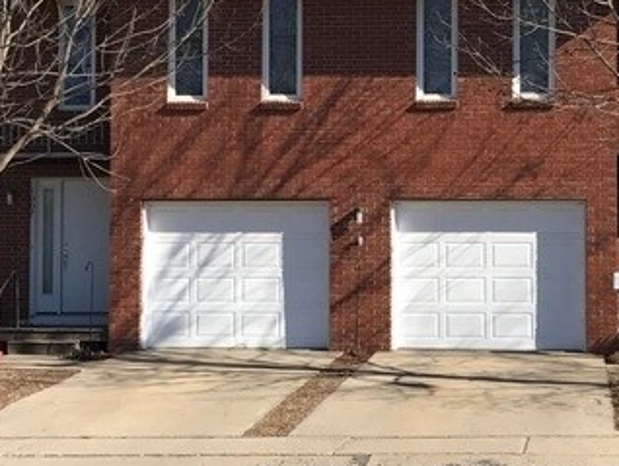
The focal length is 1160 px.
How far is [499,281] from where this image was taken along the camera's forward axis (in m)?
17.1

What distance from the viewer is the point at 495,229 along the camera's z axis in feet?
56.1

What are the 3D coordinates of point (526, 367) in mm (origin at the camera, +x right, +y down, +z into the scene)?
(2909, 1801, 15454)

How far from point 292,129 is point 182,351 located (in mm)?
3712

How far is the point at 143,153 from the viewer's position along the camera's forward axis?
58.0ft

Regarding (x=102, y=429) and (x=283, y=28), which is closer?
(x=102, y=429)

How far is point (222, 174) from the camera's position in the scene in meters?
17.5

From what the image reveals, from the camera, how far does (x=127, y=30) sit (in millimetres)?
17554

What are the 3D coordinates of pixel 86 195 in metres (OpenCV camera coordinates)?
(-3.60, -0.60, 19.02)

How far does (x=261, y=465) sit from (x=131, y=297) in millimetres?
7919

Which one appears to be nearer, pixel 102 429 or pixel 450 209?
pixel 102 429

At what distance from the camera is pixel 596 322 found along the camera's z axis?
16.6 m

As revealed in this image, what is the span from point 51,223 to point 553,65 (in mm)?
8420

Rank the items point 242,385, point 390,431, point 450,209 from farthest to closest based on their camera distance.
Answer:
point 450,209
point 242,385
point 390,431

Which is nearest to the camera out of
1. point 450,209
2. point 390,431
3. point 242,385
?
point 390,431

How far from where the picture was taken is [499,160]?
55.5 feet

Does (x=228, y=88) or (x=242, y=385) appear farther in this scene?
(x=228, y=88)

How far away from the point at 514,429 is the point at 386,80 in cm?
725

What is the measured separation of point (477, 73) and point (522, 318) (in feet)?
12.1

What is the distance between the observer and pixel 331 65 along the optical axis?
56.8 ft

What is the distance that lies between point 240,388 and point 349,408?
198 centimetres

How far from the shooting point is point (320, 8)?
1737 cm

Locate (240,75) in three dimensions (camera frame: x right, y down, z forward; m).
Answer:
(-1.04, -2.38, 17.49)
